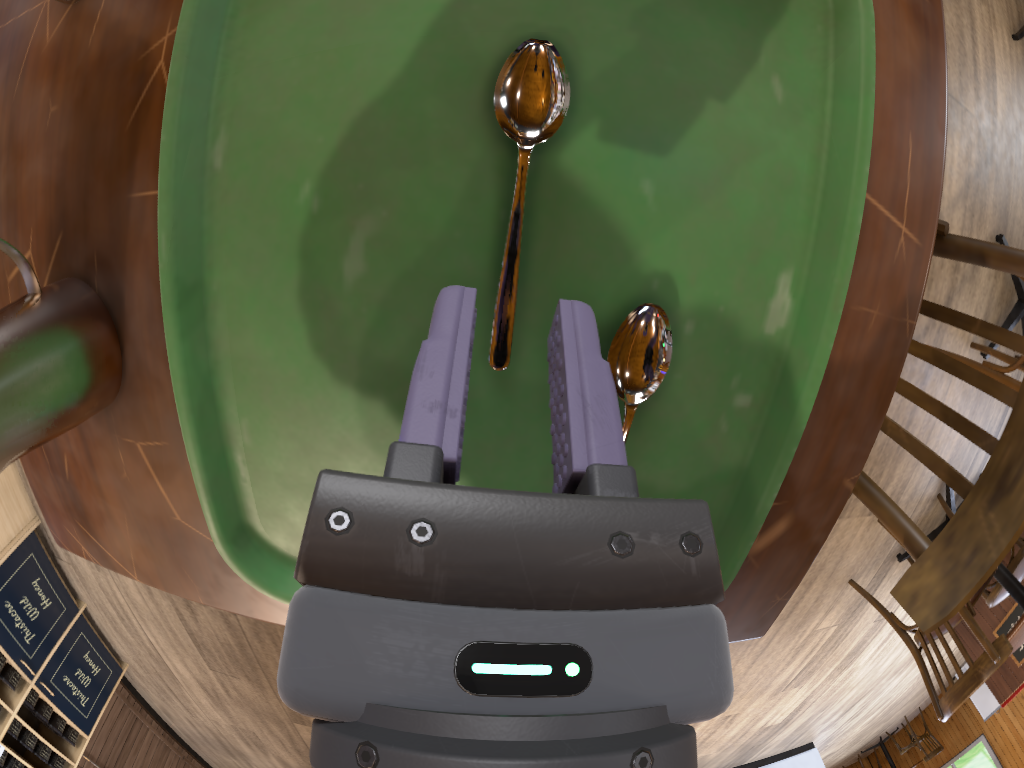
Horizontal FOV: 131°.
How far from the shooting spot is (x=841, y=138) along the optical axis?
14.9 cm

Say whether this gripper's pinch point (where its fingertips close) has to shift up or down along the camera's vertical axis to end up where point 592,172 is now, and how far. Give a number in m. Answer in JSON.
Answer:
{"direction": "up", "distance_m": 0.066}

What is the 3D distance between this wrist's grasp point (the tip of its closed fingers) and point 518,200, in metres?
0.06

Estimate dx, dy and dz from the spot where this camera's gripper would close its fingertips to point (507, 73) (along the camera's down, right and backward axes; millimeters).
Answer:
(-99, -2, -15)

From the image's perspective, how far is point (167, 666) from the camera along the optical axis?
1583mm

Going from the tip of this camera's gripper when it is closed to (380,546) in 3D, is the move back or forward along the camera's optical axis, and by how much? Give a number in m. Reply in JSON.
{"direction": "back", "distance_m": 0.067}

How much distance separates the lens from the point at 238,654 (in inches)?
57.51

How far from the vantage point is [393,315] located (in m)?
0.19

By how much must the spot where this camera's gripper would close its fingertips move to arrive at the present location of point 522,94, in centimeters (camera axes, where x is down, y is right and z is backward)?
(-9.4, 0.4, -2.2)

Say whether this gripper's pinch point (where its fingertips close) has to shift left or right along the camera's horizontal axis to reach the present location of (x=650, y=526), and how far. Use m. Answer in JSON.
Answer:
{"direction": "right", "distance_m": 0.023}

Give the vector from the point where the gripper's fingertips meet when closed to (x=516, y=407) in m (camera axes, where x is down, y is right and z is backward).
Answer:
(0.031, 0.001, -0.077)

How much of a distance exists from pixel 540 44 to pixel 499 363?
13.5 centimetres

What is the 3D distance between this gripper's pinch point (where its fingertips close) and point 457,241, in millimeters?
65

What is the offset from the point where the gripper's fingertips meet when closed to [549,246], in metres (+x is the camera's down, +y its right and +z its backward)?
(-0.036, 0.015, -0.049)

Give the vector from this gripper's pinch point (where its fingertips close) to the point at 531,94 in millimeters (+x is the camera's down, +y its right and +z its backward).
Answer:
(-94, 7, -22)

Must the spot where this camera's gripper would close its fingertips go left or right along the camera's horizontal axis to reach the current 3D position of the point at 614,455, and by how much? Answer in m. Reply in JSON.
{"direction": "right", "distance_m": 0.021}

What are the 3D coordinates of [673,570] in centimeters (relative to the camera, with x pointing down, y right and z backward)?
(3.0, 2.6, -6.5)

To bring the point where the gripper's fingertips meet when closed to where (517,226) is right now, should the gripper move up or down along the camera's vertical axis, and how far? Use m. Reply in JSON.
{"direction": "up", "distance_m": 0.040}
